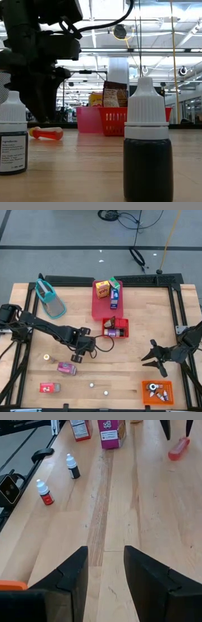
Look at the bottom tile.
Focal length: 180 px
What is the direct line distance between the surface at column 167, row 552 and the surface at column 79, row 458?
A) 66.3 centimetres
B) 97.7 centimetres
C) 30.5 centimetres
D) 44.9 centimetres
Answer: C) 30.5 centimetres
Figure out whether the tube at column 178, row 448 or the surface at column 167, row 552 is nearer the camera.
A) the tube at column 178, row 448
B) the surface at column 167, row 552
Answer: B) the surface at column 167, row 552
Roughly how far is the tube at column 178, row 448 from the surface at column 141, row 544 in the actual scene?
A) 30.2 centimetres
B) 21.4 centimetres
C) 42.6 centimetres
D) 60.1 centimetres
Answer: B) 21.4 centimetres
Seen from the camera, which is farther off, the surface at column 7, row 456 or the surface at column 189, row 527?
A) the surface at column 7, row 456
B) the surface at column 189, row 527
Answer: A) the surface at column 7, row 456
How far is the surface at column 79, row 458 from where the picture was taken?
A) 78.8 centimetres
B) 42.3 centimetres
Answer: B) 42.3 centimetres
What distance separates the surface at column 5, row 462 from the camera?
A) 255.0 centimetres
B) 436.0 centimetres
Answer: A) 255.0 centimetres
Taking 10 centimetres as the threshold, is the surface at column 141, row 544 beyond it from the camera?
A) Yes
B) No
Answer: A) Yes
